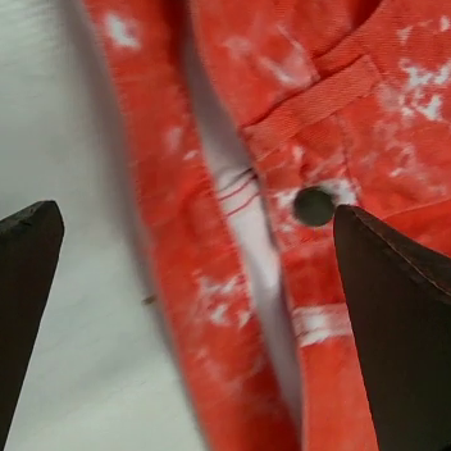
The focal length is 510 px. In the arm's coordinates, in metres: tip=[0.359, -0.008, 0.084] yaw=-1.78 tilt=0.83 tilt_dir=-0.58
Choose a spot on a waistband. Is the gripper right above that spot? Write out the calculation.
Waistband: pixel (181, 181)
Spot straight below the gripper: (154, 188)
Error right in the image ≈ 0.011 m
Error up in the image ≈ 0.002 m
Image right, in the arm's axes = (cos(yaw), sin(yaw)) = (cos(-1.78), sin(-1.78)) = (-0.208, -0.978)
Image up, in the arm's axes = (-sin(yaw), cos(yaw)) = (0.978, -0.208)
Move = error right * image right + error up * image up = 0.011 * (-0.208, -0.978) + 0.002 * (0.978, -0.208) = (0.000, -0.011) m
Target = tip + move = (0.359, -0.008) + (0.000, -0.011) = (0.359, -0.019) m
Length of the move = sqrt(0.000^2 + (-0.011)^2) = 0.011 m
Lined up (within 0.02 m)? 0.011 < 0.02, so yes
